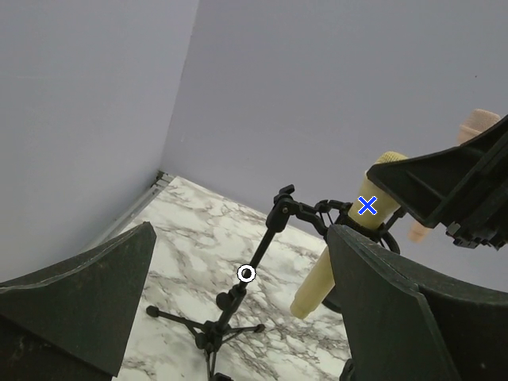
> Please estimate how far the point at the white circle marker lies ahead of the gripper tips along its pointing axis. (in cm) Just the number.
8.6
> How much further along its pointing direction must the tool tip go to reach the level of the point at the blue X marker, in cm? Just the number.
10.3
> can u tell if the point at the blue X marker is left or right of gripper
right
